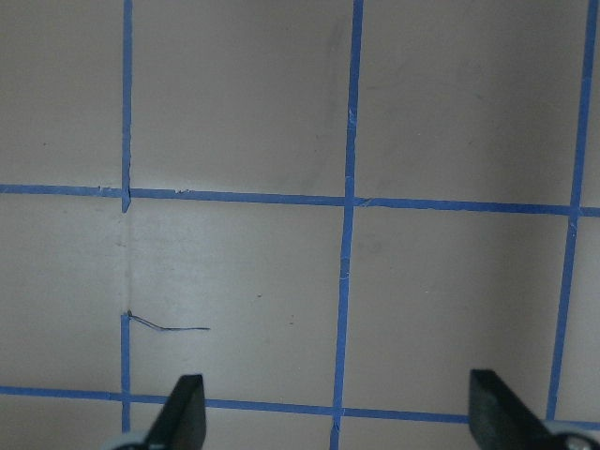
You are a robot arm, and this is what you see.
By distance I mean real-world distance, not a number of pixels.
[request] Checking: how far is point 14,202 from point 102,16?
[reply] 8.9in.
[request] Determine the distance from point 315,297 to point 116,259.
[reply] 8.9in.
[request] What distance is point 345,369 from the camera at?
[reply] 19.2in.
